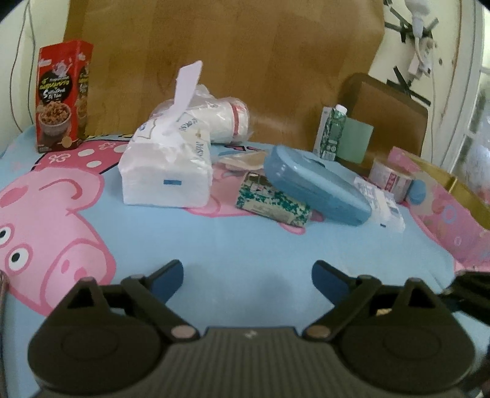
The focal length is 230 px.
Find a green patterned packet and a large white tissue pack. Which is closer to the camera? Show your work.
Green patterned packet: at (259, 198), depth ~ 22.3 cm
Large white tissue pack: at (164, 166), depth ~ 19.0 cm
Comparison: 19.0 < 22.3
Answer: large white tissue pack
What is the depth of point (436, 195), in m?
0.290
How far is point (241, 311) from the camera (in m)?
0.141
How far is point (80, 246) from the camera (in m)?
0.137
